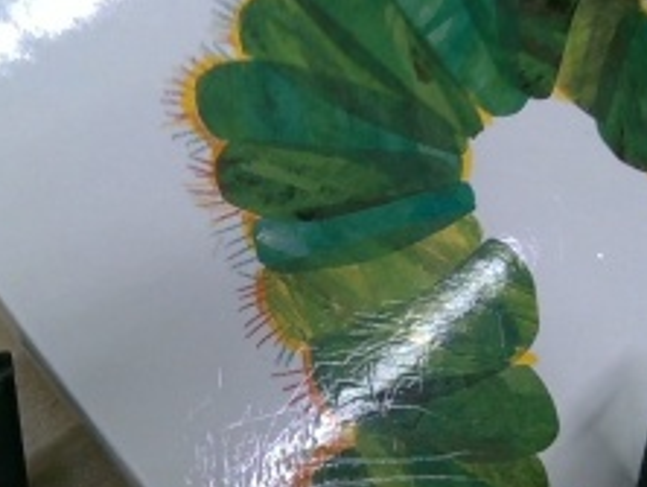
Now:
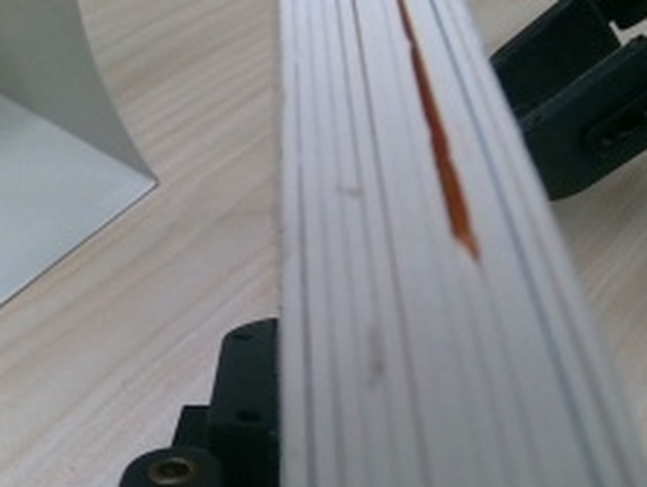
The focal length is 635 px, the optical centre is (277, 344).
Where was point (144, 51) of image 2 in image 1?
out of view
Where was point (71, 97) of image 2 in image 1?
out of view
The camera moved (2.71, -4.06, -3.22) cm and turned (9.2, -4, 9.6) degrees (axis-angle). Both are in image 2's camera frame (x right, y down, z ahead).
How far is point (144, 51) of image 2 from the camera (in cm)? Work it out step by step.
Same point in image 1: out of view, so can't triangulate
Depth by eye ≈ 28.1 cm
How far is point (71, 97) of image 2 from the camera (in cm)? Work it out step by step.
Same point in image 1: out of view, so can't triangulate
Depth by eye ≈ 22.8 cm
